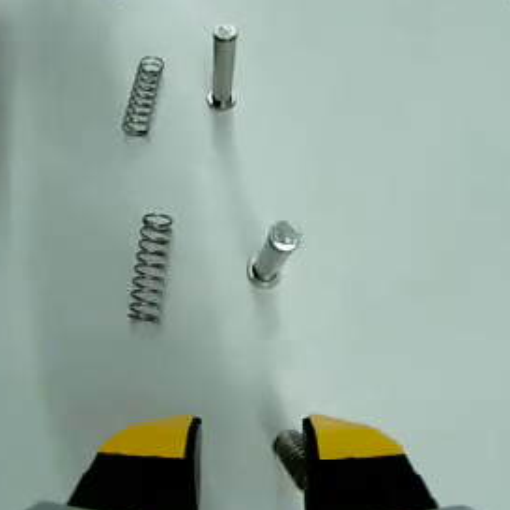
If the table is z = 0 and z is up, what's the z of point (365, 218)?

0.000 m

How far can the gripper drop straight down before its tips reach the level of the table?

0.055 m

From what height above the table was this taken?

0.192 m

